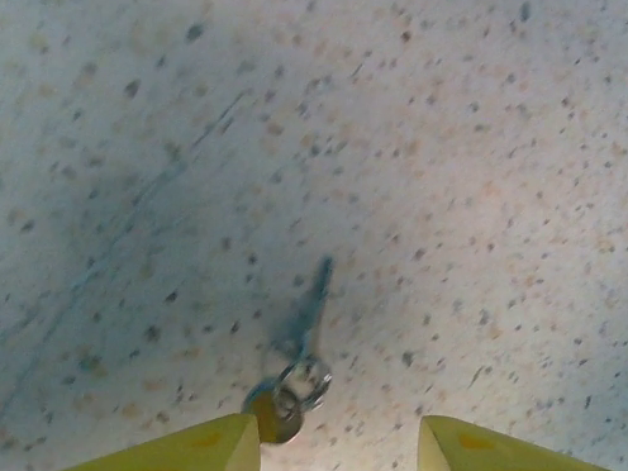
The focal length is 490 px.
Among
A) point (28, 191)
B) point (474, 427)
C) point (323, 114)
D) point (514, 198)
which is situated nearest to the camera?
point (474, 427)

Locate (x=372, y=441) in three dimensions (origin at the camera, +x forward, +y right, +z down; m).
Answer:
(0.131, 0.016, 0.056)

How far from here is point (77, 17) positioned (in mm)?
105

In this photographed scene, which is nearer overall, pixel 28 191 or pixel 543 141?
pixel 28 191

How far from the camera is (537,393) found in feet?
0.49

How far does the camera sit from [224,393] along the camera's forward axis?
0.12 metres

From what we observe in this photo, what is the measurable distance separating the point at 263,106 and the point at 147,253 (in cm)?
4.3

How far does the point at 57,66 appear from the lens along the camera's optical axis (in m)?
0.10

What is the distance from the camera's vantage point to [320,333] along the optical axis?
125mm

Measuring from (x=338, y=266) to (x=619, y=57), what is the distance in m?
0.12

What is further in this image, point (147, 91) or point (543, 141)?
point (543, 141)

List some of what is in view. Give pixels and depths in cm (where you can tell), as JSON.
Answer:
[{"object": "small ring", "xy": [304, 386]}, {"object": "key", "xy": [314, 314], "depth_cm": 12.4}]

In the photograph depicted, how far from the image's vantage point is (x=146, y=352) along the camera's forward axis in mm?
111

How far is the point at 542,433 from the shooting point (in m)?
0.15

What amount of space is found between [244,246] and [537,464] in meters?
0.08

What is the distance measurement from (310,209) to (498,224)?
0.06 meters

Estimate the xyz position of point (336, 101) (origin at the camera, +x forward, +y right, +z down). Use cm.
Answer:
(12.4, 0.6, -3.3)

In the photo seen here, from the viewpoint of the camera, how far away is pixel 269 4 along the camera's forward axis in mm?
118
